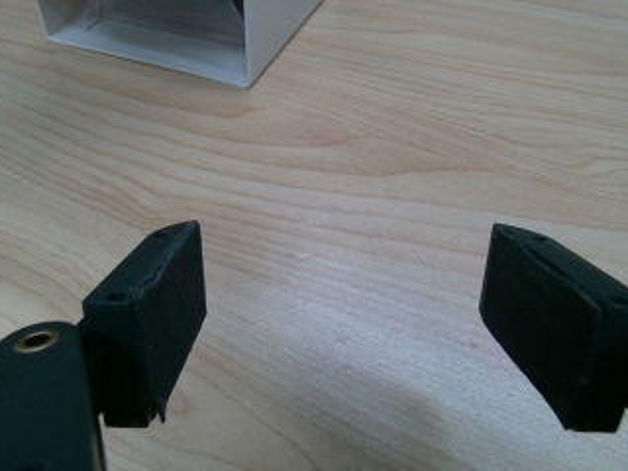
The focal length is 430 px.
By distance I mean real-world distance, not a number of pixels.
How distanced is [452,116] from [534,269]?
13.7 cm

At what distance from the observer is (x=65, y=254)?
0.528 feet

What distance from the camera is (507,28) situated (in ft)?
0.81

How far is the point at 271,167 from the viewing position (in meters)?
0.18

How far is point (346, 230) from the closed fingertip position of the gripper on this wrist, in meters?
0.05

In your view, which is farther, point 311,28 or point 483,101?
point 311,28

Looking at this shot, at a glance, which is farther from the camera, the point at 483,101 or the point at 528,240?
the point at 483,101

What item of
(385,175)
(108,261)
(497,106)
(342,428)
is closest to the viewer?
(342,428)

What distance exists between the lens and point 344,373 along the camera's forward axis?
133 millimetres

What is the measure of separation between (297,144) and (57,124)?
11.9 cm

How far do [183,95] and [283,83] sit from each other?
0.05 meters

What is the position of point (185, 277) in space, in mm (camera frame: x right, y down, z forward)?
(-26, 9, 87)

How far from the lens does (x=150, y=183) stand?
18.1cm

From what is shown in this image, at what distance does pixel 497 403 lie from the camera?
0.13 meters

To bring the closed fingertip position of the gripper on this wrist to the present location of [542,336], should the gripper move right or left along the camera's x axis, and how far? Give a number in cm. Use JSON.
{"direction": "right", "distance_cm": 3.6}

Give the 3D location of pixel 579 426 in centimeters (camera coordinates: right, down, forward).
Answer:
(4.6, 3.3, 7.3)

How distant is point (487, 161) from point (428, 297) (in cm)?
7.3

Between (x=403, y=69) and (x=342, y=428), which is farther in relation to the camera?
(x=403, y=69)

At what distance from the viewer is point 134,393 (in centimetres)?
6.9

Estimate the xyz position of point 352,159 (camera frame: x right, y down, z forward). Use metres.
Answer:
(0.017, -0.033, 0.186)

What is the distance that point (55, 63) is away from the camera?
0.24 metres

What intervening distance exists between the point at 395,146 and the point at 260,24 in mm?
90

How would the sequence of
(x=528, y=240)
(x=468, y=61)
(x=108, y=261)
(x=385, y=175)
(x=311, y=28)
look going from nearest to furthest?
(x=528, y=240), (x=108, y=261), (x=385, y=175), (x=468, y=61), (x=311, y=28)

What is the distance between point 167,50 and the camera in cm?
23.8

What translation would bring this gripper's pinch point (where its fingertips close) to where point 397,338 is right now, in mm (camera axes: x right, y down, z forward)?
(20, 27, 26)

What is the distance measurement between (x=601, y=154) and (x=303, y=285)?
0.468 feet

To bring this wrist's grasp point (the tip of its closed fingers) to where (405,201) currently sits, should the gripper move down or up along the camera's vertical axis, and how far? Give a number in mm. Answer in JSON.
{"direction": "up", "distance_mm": 20}
